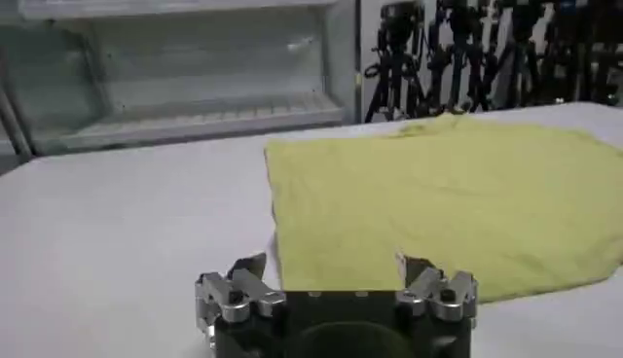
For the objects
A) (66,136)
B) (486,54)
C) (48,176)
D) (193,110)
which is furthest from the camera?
(486,54)

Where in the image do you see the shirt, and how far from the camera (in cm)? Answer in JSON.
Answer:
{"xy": [438, 198], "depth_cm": 36.4}

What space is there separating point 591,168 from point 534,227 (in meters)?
0.193

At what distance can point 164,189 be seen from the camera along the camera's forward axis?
1.439 feet

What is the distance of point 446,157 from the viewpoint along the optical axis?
47.8 cm

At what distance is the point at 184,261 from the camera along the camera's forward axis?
0.954 feet

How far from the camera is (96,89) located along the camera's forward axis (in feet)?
4.109

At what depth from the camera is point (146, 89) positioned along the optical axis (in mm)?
1305

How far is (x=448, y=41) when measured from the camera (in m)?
1.293

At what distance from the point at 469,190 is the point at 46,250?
0.461m

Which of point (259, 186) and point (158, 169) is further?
point (158, 169)

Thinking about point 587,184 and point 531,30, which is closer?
point 587,184

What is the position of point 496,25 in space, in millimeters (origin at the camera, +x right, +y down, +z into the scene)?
(809, -690, 1397)

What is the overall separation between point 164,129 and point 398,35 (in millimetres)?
864

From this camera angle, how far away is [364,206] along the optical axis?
35.7 centimetres

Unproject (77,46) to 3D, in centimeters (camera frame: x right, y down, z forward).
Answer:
(-86.2, -50.1, 116.6)

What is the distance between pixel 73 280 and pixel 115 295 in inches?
2.03

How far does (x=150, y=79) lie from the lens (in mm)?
1293
